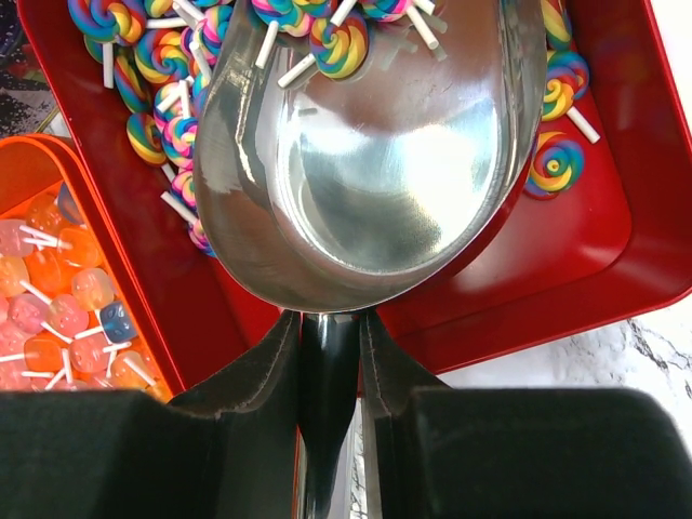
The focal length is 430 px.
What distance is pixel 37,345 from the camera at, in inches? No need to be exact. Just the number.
9
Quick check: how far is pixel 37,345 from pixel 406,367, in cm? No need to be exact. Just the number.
23
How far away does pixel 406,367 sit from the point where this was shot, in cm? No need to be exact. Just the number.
9
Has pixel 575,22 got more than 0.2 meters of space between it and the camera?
no
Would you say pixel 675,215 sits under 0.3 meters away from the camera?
yes
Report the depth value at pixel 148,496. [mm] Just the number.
44
